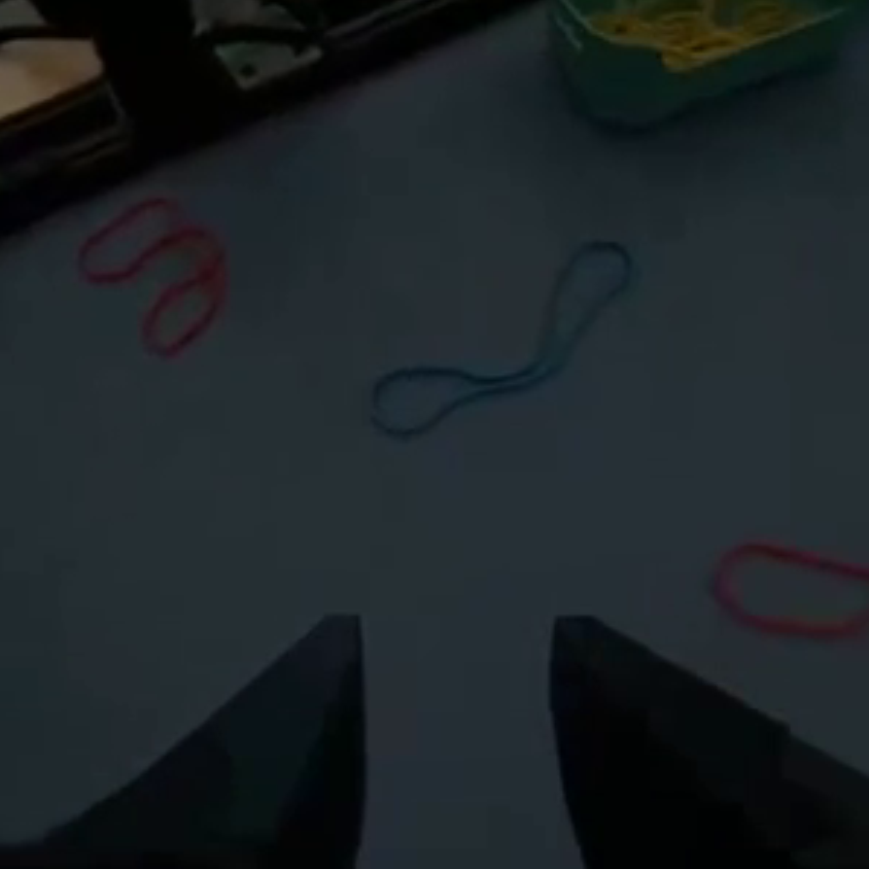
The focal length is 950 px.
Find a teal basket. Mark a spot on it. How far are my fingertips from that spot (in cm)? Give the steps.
Where the fingertips would meet: pixel (469, 655), depth ≈ 10.9 cm
Teal basket: pixel (634, 80), depth ≈ 44.7 cm
Ahead = object depth - fingertip depth = 44.7 - 10.9 = 33.8 cm
Right of the fingertips ≈ 11.1 cm
Down from the fingertips ≈ -21.5 cm
Straight-line distance = sqrt(ahead^2 + right^2 + down^2) = sqrt(33.8^2 + 11.1^2 + (-21.5)^2) = 41.6 cm
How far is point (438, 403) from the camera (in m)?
0.403
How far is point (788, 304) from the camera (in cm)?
40.0
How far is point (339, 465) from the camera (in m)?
0.395
